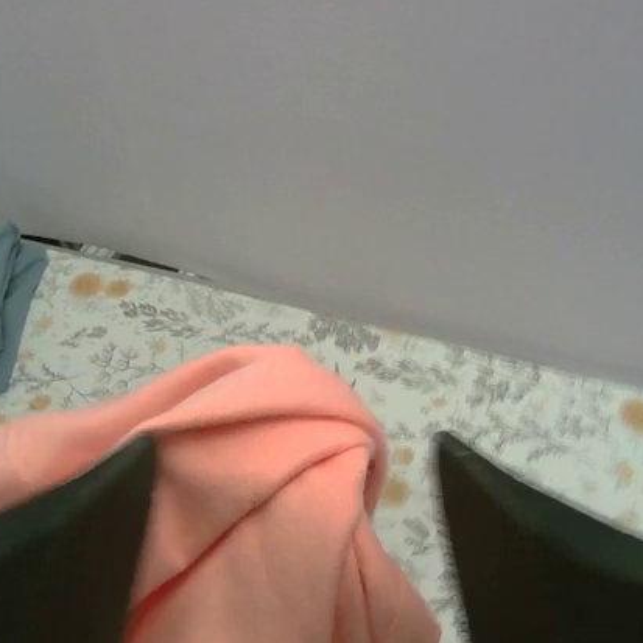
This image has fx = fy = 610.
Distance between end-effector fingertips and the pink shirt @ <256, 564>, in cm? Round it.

approx 3cm

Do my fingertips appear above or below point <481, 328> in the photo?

below

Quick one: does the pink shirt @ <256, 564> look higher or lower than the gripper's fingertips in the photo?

lower

